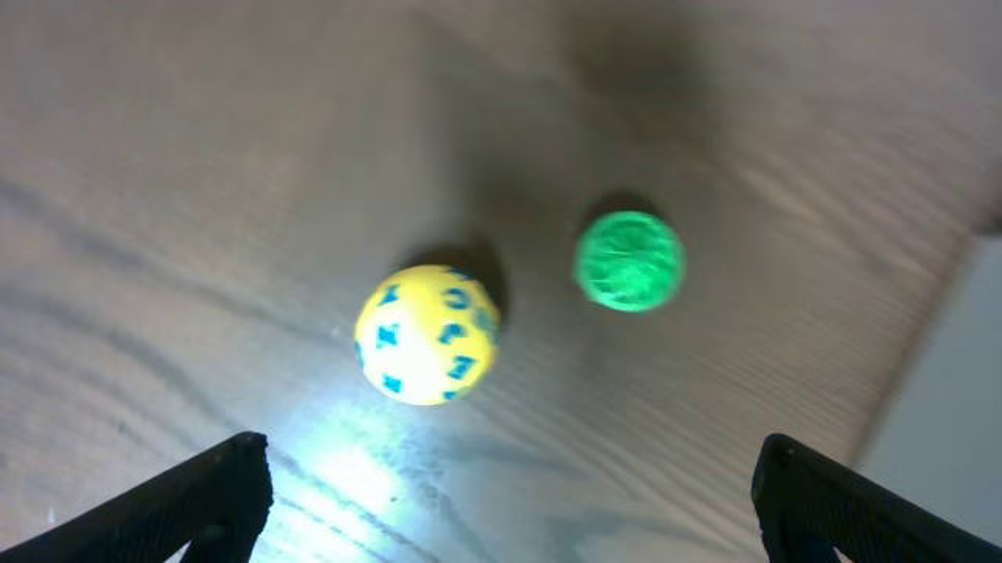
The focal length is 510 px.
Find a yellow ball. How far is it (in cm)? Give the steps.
Pixel: (426, 327)
Opposite edges: (356, 335), (497, 335)
Apparent size = 497 - 356 = 141 px
True size ≈ 6.3 cm
Depth = focal length · true size / apparent size = 510 · 6.3 / 141 = 22.8 cm
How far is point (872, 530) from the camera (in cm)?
6.5
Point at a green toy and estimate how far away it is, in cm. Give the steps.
Pixel: (631, 251)
Opposite edges: (630, 211), (630, 311)
Apparent size = 311 - 211 = 100 px
True size ≈ 5.2 cm
Depth = focal length · true size / apparent size = 510 · 5.2 / 100 = 26.5 cm
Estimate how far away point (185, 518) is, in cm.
7.2
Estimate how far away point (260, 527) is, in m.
0.094
